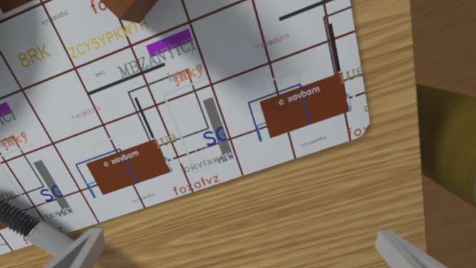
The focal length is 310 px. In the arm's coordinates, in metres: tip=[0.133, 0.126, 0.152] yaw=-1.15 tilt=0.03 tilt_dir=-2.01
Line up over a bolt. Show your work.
Bolt: at (16, 219)
Where the gripper would land: (220, 123)
Error right in the picture ≈ -0.168 m
Error up in the picture ≈ -0.075 m
Picture right, in the arm's axes = (cos(yaw), sin(yaw)) = (cos(-1.15), sin(-1.15)) = (0.408, -0.913)
Picture up, in the arm's axes = (-sin(yaw), cos(yaw)) = (0.913, 0.408)
Move = error right * picture right + error up * picture up = -0.168 * (0.408, -0.913) + (-0.075) * (0.913, 0.408) = (-0.137, 0.123) m
Target = tip + move = (0.133, 0.126) + (-0.137, 0.123) = (-0.004, 0.249) m
Distance to move = sqrt((-0.137)^2 + 0.123^2) = 0.184 m
Lined up already (within 0.02 m)? 0.184 >= 0.02, so no
